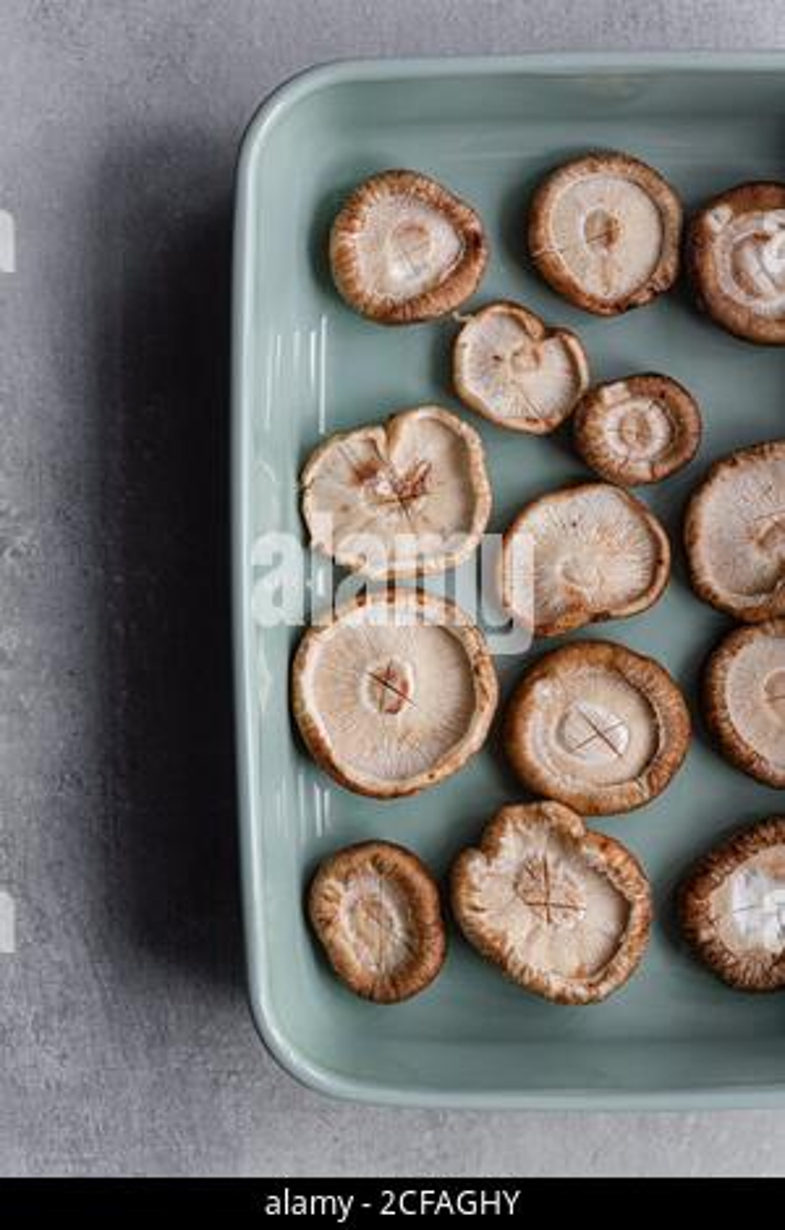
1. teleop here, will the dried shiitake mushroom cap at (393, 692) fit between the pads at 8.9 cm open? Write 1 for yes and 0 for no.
1
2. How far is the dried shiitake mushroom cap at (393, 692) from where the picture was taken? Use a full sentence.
Measured from the camera, the dried shiitake mushroom cap at (393, 692) is 53.5 cm away.
